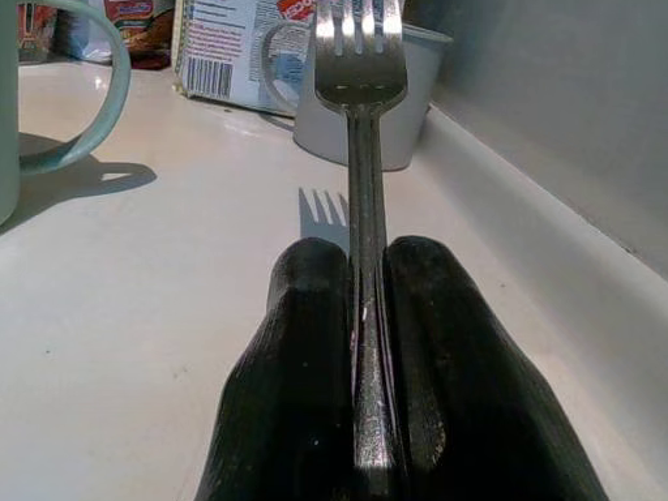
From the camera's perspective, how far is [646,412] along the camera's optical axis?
0.455ft

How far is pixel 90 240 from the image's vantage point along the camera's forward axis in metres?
0.169

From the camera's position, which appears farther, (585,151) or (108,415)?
(585,151)

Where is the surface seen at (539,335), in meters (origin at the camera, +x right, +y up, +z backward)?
(0.067, -0.028, -0.174)

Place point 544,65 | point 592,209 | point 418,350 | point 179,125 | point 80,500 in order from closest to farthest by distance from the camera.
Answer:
point 418,350 → point 80,500 → point 592,209 → point 544,65 → point 179,125

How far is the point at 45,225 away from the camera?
0.171 meters

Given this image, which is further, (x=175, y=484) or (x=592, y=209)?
(x=592, y=209)

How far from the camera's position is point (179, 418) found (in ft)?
0.374

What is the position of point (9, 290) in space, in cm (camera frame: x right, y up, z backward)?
(-8.5, -1.0, -13.8)

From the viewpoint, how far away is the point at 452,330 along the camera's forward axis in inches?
2.72

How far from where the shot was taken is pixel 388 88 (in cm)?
13.5

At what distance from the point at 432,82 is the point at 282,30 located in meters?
0.109

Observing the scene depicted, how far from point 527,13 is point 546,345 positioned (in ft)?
0.539

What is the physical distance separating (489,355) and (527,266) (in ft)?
0.485

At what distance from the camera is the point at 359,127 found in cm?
12.9

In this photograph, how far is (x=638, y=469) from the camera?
129mm

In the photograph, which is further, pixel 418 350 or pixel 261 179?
pixel 261 179

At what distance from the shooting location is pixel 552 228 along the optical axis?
0.644 feet

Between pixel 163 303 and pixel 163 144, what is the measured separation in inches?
5.54

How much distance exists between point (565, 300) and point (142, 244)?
5.60 inches

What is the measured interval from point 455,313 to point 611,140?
143 mm

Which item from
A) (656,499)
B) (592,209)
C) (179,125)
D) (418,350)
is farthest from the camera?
(179,125)

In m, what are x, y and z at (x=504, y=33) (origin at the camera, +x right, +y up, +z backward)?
(0.087, 0.111, -0.268)
